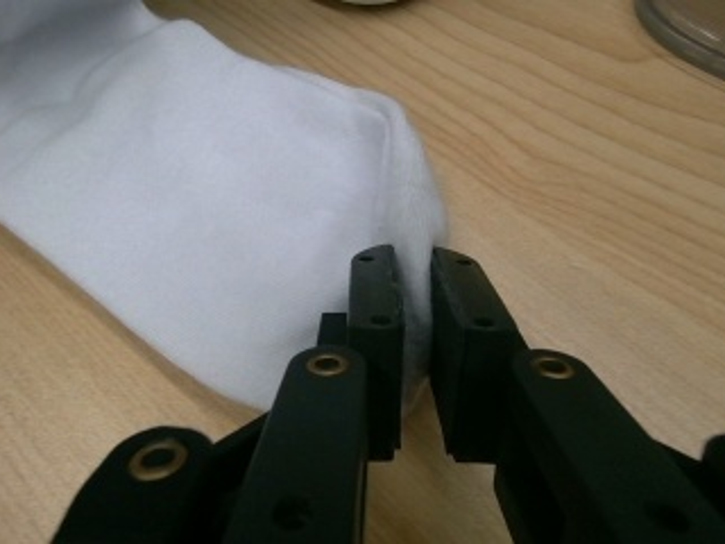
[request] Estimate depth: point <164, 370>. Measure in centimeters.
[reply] 10.7 cm or so.
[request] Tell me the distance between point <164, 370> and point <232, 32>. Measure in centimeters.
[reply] Roughly 12.2 cm.
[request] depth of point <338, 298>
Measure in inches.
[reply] The depth is 4.3 in.
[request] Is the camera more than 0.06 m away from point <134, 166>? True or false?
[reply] true
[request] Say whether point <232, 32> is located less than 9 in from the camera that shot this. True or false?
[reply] true
